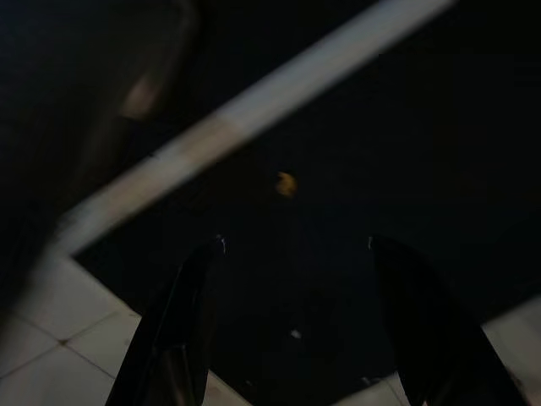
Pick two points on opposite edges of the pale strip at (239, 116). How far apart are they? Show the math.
Actual size ≈ 5.2 cm
Endpoints: (229, 101), (253, 137)
Size in the image = √((253 − 229)² + (137 − 101)²) = 43 px
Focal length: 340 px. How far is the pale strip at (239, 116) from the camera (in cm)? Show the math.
Depth = focal length × actual size / size in the image = 340 × 5.2 / 43 = 41.1 cm
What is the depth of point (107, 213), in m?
0.438
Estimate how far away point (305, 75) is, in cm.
41.3
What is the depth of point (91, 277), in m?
0.460
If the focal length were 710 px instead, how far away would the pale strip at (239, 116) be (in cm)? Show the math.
Depth = focal length × actual size / size in the image = 710 × 5.2 / 43 = 85.9 cm
